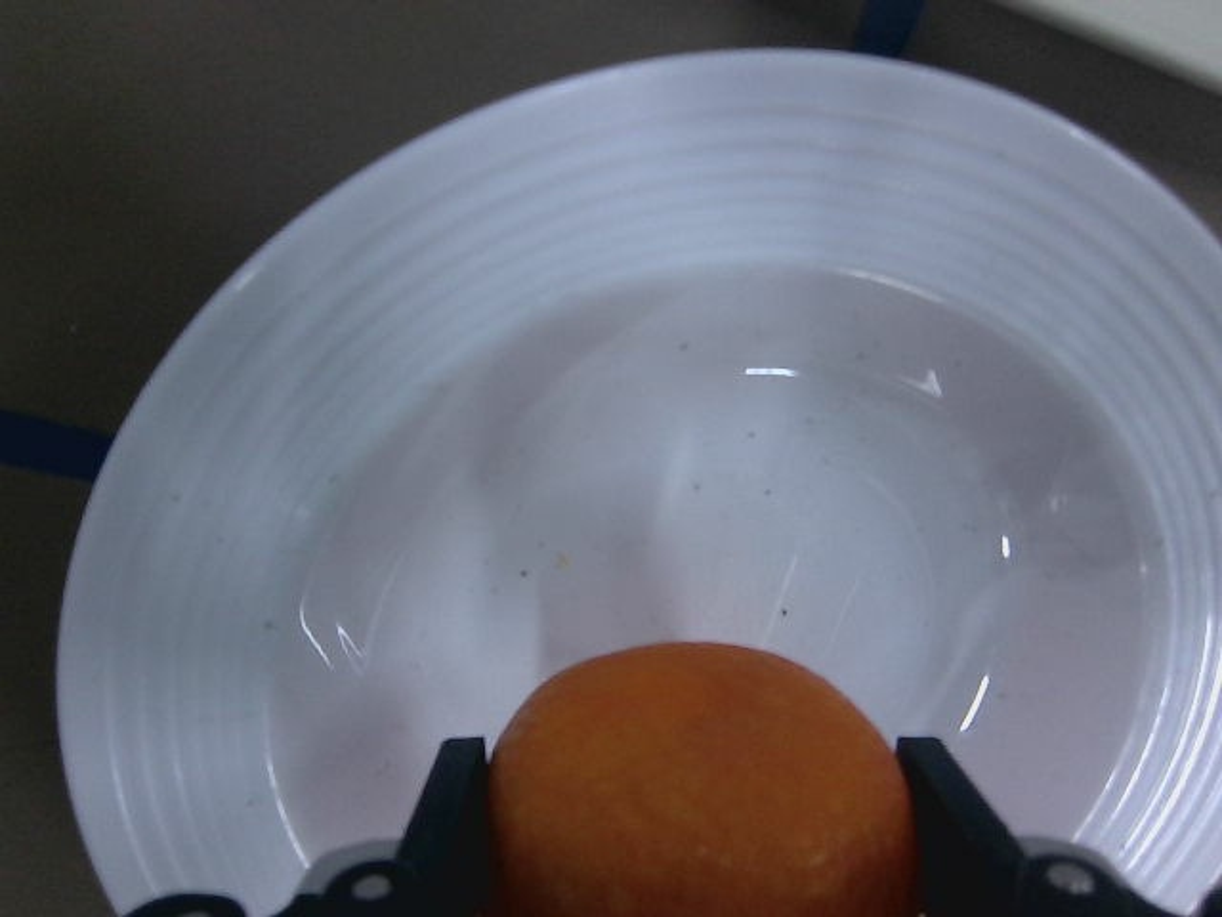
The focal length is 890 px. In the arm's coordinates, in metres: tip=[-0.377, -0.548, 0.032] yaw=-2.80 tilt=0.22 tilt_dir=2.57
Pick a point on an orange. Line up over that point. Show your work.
Orange: pixel (697, 784)
Going straight down, the gripper lands at: (663, 714)
Offset right in the image ≈ -0.005 m (measured parallel to the ground, though from here the point appears right of the landing spot)
Offset up in the image ≈ 0.023 m (measured parallel to the ground, though from here the point appears below the landing spot)
Image right, in the arm's axes = (cos(yaw), sin(yaw)) = (cos(-2.80), sin(-2.80)) = (-0.942, -0.335)
Image up, in the arm's axes = (-sin(yaw), cos(yaw)) = (0.335, -0.942)
Move = offset right × image right + offset up × image up = -0.005 × (-0.942, -0.335) + 0.023 × (0.335, -0.942) = (0.012, -0.020) m
Target = tip + move = (-0.377, -0.548) + (0.012, -0.020) = (-0.365, -0.568) m
Distance to move = √(0.012² + (-0.020)²) = 0.023 m
Lined up already (within 0.02 m)? 0.023 ≥ 0.02, so no
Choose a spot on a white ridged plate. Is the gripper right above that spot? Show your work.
White ridged plate: pixel (231, 575)
Going straight down, the gripper lands at: (663, 714)
Offset right in the image ≈ -0.073 m
Offset up in the image ≈ 0.044 m
Image right, in the arm's axes = (cos(yaw), sin(yaw)) = (cos(-2.80), sin(-2.80)) = (-0.942, -0.335)
Image up, in the arm's axes = (-sin(yaw), cos(yaw)) = (0.335, -0.942)
Move = offset right × image right + offset up × image up = -0.073 × (-0.942, -0.335) + 0.044 × (0.335, -0.942) = (0.084, -0.017) m
Target = tip + move = (-0.377, -0.548) + (0.084, -0.017) = (-0.293, -0.565) m
Distance to move = √(0.084² + (-0.017)²) = 0.086 m
Lined up (within 0.02 m)? 0.086 ≥ 0.02, so no
